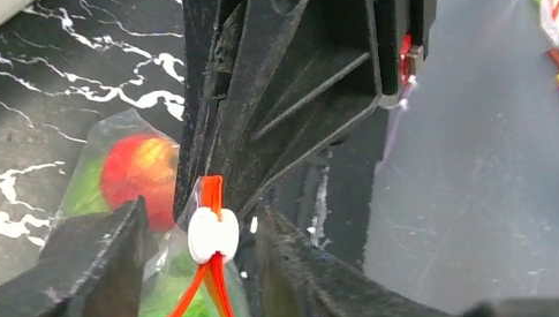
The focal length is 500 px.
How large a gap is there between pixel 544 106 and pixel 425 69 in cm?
18.7

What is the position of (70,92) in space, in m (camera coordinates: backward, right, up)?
(-0.412, -0.181, 0.057)

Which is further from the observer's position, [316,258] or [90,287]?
[316,258]

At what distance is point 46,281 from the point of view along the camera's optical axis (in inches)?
3.12

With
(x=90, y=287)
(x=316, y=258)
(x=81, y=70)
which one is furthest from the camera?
(x=81, y=70)

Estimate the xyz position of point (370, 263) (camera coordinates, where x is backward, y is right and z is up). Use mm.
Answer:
(-493, 84, -100)

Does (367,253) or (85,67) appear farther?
(367,253)

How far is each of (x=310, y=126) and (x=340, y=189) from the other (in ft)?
1.097

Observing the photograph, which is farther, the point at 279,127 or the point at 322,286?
the point at 279,127

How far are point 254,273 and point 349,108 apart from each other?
9.9 cm

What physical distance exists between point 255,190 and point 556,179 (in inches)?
23.39

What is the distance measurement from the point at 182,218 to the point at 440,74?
533 millimetres

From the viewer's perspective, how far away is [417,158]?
0.565m

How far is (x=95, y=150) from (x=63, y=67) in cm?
8.4

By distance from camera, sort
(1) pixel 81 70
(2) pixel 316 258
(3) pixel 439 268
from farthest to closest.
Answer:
(3) pixel 439 268, (1) pixel 81 70, (2) pixel 316 258

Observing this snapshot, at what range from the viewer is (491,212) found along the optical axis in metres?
0.587

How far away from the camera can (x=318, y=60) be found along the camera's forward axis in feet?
0.534

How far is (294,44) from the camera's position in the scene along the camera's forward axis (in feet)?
0.506

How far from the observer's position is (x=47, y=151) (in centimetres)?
38.8

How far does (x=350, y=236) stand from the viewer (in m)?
0.492

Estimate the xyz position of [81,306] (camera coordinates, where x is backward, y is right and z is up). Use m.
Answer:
(-0.071, -0.030, -0.022)

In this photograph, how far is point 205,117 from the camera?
14.8 centimetres

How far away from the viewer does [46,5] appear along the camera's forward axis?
0.428 metres
